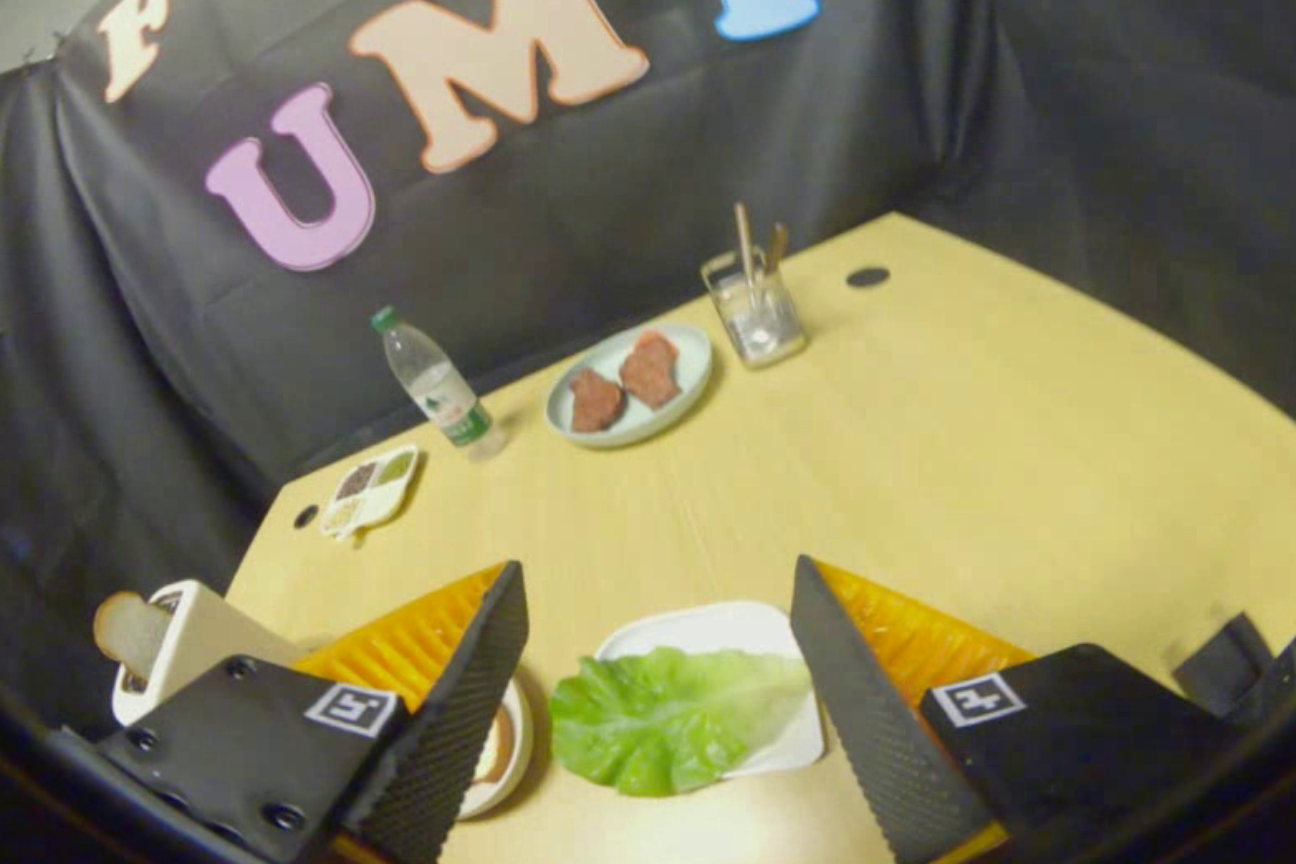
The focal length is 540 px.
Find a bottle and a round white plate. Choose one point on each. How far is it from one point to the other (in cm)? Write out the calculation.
Bottle: pixel (422, 368), depth ≈ 56.9 cm
Round white plate: pixel (643, 421), depth ≈ 52.7 cm
Difference in the image plane ≈ 25.8 cm
Depth difference = 56.9 - 52.7 = 4.2 cm
Distance = sqrt(difference in the image plane^2 + depth difference^2) = sqrt(25.8^2 + 4.2^2) = 26.1 cm
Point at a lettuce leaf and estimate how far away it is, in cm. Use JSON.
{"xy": [664, 715], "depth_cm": 25.2}
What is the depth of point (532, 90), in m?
0.694
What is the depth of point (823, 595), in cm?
11.8
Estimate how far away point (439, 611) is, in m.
0.107
